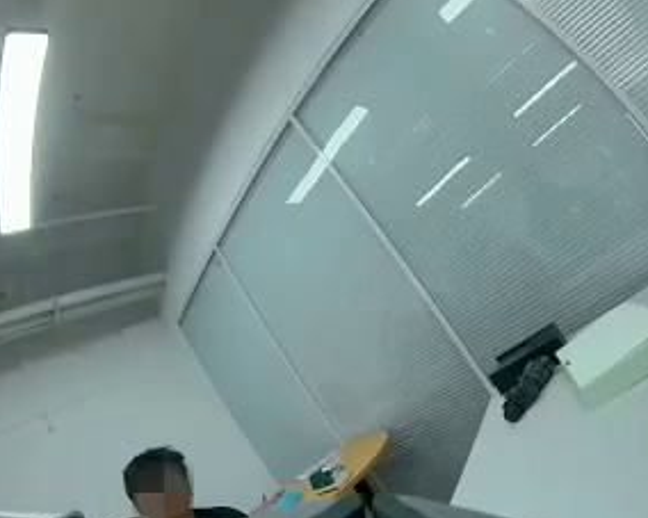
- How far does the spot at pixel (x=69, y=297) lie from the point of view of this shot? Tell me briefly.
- About 2.32 meters from the camera.
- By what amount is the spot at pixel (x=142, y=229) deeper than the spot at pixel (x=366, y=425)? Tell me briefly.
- Roughly 1.27 meters farther from the camera.
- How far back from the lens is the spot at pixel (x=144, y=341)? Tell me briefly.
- It's about 2.81 meters away.
